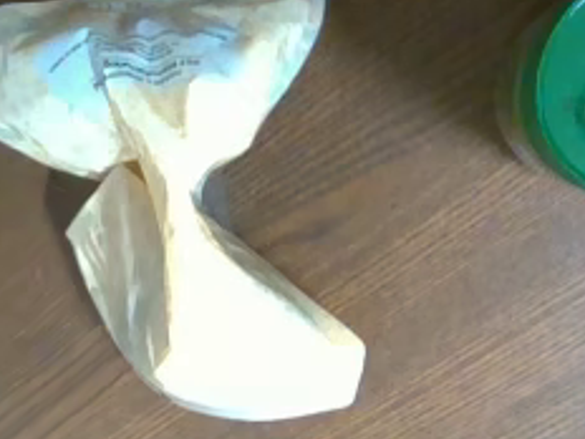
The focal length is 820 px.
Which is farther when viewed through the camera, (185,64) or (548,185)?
(548,185)

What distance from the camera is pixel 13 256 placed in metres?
0.358

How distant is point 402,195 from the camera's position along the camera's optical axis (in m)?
0.340

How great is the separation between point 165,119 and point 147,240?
4.6cm

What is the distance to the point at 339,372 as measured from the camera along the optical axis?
32.5 centimetres

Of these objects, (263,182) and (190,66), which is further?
(263,182)

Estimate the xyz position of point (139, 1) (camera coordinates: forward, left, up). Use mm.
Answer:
(303, 56, 80)

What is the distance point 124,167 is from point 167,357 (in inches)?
2.80

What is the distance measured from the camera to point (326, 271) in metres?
0.346

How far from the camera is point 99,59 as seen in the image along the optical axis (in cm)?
27.4

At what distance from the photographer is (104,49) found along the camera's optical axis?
0.274 meters

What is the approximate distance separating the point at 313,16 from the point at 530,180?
0.333 ft

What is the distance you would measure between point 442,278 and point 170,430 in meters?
0.133

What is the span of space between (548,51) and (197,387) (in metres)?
0.155

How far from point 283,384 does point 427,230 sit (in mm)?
83

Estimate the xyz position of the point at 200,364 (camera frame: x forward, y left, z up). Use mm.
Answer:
(288, 33, -51)

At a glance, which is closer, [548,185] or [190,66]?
[190,66]

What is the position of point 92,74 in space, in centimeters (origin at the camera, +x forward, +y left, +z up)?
(27.6, 6.8, 5.0)

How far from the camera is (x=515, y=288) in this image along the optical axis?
1.116ft

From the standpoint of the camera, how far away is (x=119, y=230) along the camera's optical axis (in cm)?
30.1

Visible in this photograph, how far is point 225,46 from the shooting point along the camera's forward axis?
0.941ft
